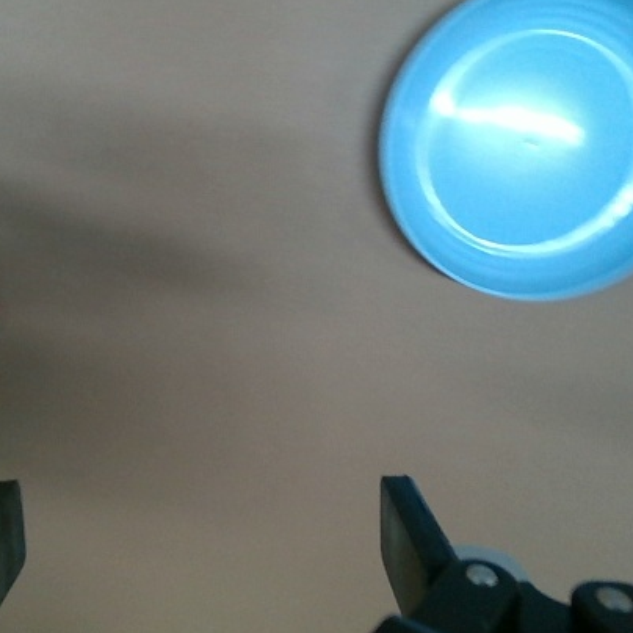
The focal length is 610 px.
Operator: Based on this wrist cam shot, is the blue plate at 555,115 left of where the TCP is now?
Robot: no
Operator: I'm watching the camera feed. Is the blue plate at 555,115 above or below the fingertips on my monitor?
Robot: above
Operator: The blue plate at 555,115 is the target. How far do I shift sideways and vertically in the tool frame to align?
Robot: right 212 mm, then up 129 mm
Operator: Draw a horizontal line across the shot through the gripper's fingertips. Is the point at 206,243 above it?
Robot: yes
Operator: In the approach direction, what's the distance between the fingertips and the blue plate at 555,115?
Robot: 234 mm
